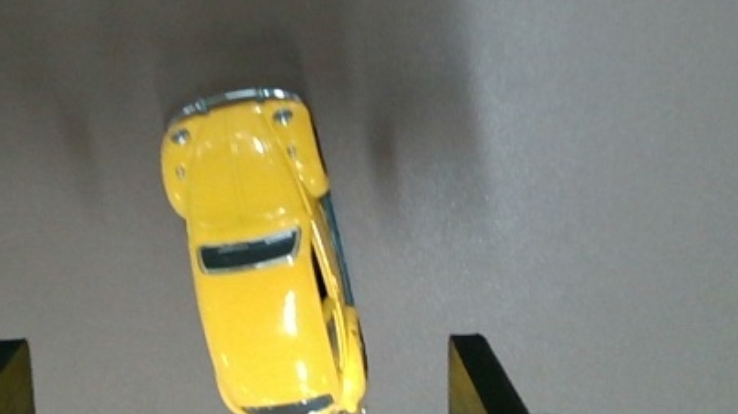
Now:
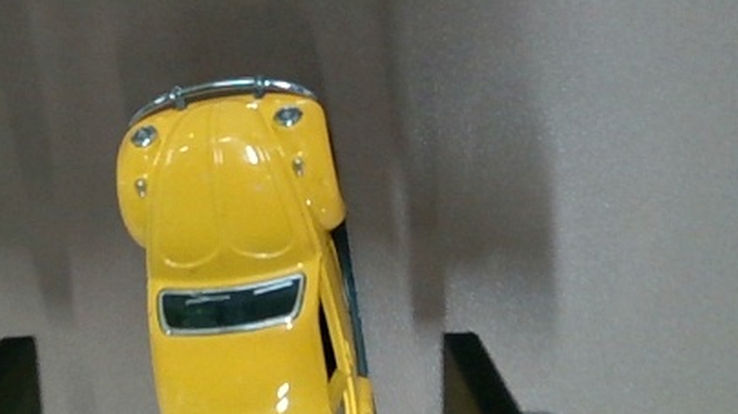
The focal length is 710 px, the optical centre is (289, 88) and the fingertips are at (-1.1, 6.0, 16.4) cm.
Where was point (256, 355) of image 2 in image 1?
[268, 286]
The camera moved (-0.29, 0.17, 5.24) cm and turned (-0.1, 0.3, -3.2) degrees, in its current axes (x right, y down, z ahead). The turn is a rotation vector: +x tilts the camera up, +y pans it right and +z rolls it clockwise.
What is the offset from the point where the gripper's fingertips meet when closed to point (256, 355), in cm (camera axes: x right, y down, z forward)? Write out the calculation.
Match in image 1: (268, 286)
Lens distortion: small
With the camera's turn undone = (268, 286) rotated by (0.1, -0.3, 3.2) degrees = (253, 283)
Shift in y = 283 - 355 = -72 px
Pixels from centre = 283 - 88 = 195 px
Depth = (focal length × move down - pixels from centre × move ahead) / shift = (710 × 0.17 - 195 × 5.24) / (-72) = (120.7 - 1021.8) / (-72) = -901.1 / (-72) = 12.5 cm
Right of the camera = (x - centre x) × depth / focal length = (256 - 289) × 12.5 / 710 = -0.6 cm
Down from the camera = (y - centre y) × depth / focal length = (355 - 88) × 12.5 / 710 = 4.7 cm
From the fingertips = (right, down, depth) - fingertips = (-0.6, 4.7, 12.5) - (-1.1, 6.0, 16.4) = (0.5, -1.3, -3.9) cm
Is that point where the fingertips would close? maybe
